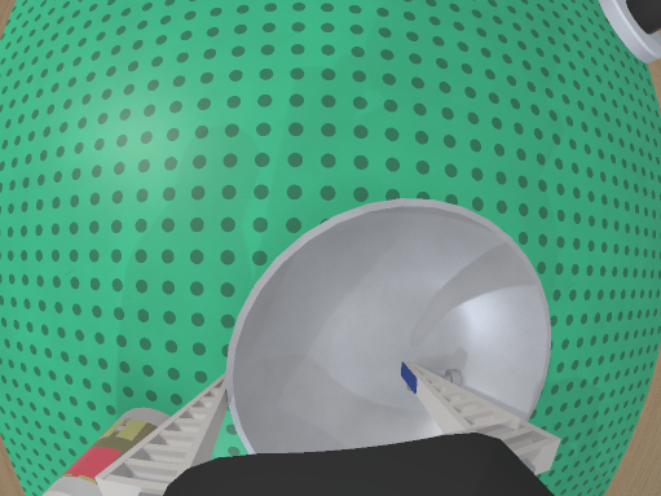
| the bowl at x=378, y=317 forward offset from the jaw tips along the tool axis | 0.01 meters. |
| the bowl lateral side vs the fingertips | Right. |
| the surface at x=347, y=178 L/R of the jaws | Right. |
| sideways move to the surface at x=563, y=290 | Right by 0.16 meters. |
